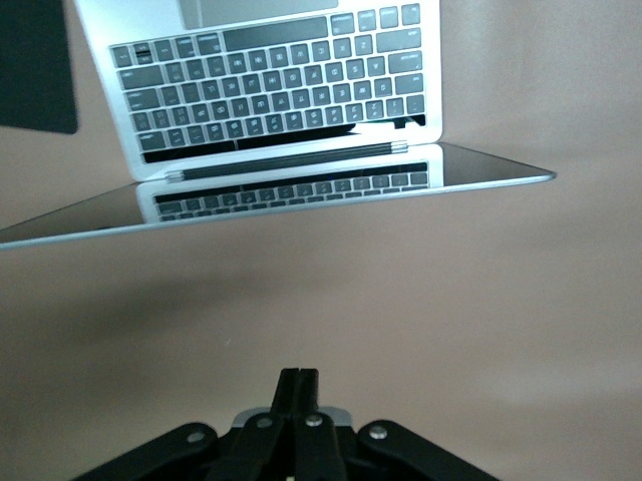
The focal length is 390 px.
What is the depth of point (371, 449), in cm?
10.3
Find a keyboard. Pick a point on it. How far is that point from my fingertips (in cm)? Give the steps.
Where the fingertips would meet: pixel (299, 391), depth ≈ 16.4 cm
Keyboard: pixel (217, 89), depth ≈ 34.9 cm
Ahead = object depth − fingertip depth = 34.9 − 16.4 = 18.5 cm
Right of the fingertips ≈ -8.6 cm
Down from the fingertips ≈ -20.2 cm
Distance = √(ahead² + right² + down²) = √(18.5² + (-8.6)² + (-20.2)²) = 28.7 cm
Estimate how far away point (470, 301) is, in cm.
43.7
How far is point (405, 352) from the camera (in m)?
0.46
